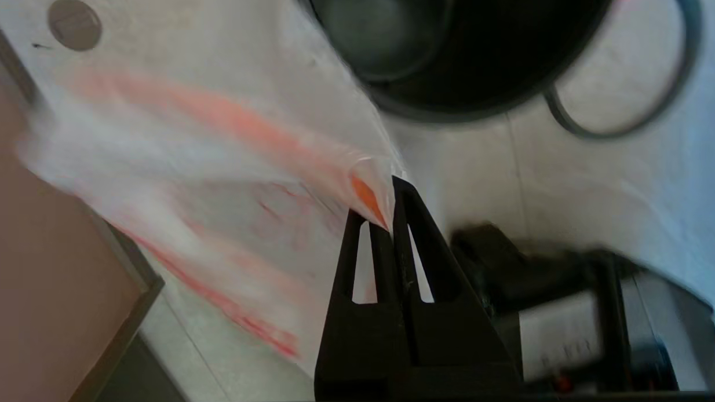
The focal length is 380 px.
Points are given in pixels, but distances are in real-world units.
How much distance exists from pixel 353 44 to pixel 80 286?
46.3 cm

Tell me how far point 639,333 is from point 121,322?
24.82 inches

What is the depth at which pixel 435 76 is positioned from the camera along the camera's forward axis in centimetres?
48.4

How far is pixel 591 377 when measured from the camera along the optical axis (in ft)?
1.339

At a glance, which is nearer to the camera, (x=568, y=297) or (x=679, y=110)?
(x=568, y=297)

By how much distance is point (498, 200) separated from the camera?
0.645 meters

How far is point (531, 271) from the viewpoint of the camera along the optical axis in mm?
435

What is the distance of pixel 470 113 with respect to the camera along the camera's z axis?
0.997 feet

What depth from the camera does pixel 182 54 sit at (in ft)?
1.496

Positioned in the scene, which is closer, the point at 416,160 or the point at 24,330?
the point at 24,330

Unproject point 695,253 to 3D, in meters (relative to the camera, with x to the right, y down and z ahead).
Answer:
(0.677, 0.105, 0.743)

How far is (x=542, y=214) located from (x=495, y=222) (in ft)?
0.295

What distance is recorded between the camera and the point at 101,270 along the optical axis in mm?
476

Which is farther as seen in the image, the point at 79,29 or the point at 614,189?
the point at 614,189

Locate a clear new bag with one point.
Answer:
[214, 184]

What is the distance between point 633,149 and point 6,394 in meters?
0.897

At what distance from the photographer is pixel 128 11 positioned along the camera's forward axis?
0.446 m

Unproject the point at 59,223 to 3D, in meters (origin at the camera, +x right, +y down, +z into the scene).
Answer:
(-0.362, 0.027, 0.438)
